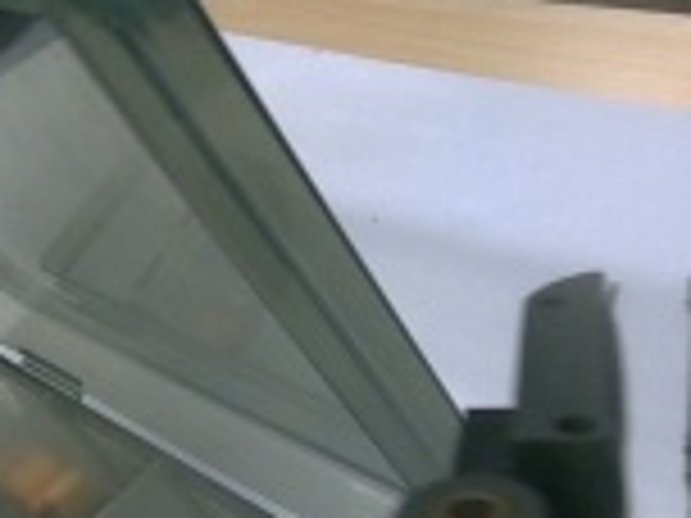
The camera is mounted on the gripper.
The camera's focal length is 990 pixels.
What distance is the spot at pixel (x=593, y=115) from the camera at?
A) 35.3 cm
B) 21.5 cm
A)
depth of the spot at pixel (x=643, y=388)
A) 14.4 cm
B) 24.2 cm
B)
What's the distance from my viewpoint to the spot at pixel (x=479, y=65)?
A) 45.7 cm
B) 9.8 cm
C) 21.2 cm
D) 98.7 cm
A)
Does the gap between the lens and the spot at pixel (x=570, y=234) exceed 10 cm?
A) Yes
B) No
A)
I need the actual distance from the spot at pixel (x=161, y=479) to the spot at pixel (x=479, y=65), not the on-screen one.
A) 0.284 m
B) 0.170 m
A)
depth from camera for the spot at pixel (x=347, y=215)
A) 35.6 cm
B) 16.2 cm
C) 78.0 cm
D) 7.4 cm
A)
